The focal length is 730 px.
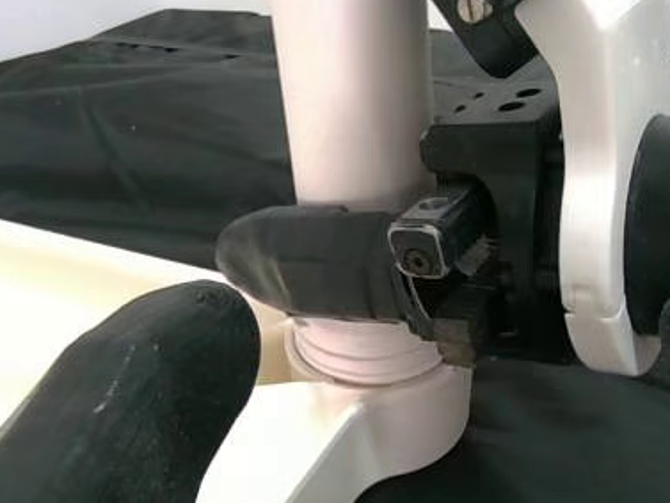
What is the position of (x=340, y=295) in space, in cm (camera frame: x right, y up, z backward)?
(0.2, -1.0, -16.7)

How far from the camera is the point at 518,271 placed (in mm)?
145

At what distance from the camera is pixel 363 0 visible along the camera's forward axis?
0.150 m

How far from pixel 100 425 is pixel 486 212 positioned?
0.102m

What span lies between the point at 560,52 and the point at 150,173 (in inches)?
12.06

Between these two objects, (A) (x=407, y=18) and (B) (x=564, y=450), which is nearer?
(A) (x=407, y=18)

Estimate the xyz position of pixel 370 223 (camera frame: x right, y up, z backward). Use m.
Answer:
(0.008, 0.006, -0.160)

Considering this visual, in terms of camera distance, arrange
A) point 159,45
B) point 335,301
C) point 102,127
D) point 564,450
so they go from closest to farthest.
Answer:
1. point 335,301
2. point 564,450
3. point 102,127
4. point 159,45

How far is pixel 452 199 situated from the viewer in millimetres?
145

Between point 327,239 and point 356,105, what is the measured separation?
3.1 cm

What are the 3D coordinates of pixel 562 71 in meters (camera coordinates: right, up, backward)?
(0.040, 0.032, -0.124)

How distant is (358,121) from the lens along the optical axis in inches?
6.34

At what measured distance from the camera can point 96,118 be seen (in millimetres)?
441

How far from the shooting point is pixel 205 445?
8.4 cm

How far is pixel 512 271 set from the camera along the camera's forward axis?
5.76 inches

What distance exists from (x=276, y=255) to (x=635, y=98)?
8.8 centimetres

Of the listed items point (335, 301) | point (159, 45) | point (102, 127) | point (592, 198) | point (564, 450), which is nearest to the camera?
point (592, 198)

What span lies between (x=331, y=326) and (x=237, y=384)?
9.5 centimetres

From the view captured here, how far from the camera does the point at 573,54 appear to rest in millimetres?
122

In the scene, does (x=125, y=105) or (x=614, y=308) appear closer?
(x=614, y=308)

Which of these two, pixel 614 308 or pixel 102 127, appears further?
pixel 102 127

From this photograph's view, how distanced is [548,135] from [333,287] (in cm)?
5.9

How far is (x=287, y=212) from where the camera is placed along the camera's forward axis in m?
0.178
